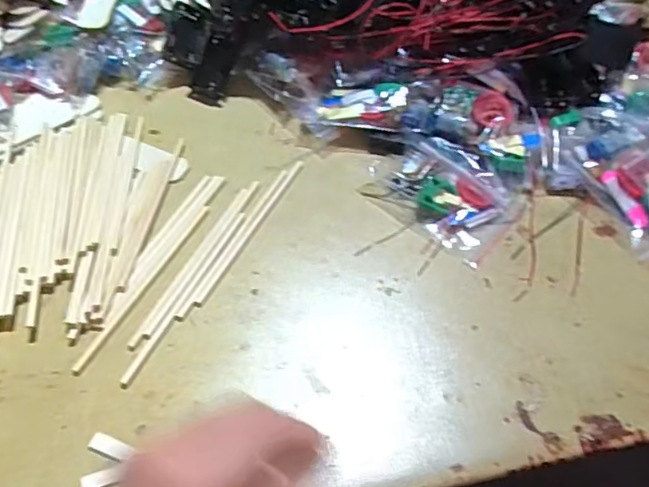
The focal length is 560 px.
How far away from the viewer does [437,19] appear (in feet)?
1.477

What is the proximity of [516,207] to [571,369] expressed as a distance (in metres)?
0.133

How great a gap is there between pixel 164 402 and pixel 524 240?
0.280 meters

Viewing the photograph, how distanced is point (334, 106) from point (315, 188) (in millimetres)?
79

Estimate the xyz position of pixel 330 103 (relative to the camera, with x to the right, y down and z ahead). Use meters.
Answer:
(0.005, -0.120, 0.479)

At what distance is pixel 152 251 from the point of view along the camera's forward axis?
1.333 feet

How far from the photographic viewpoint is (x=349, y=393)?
0.354m

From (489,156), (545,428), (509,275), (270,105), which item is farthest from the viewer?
(270,105)

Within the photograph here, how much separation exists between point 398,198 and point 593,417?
202mm

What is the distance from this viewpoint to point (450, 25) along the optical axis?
448 millimetres

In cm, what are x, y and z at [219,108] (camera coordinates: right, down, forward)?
(-9.5, -12.3, 50.9)

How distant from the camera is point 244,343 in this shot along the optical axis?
0.373m

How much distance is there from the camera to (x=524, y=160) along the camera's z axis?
0.440m

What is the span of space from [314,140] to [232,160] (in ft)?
0.237

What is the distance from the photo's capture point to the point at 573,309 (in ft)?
1.288

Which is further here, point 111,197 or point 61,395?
point 111,197

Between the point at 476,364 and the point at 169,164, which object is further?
the point at 169,164

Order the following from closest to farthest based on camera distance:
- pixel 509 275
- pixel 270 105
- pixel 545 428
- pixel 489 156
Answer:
1. pixel 545 428
2. pixel 509 275
3. pixel 489 156
4. pixel 270 105

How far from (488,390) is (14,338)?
0.309 m

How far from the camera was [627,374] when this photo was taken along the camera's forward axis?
0.368 metres

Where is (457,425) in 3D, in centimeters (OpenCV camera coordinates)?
(8.1, 11.1, 34.4)

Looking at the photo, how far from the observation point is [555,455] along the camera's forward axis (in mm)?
337

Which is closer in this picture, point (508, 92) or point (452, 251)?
point (452, 251)
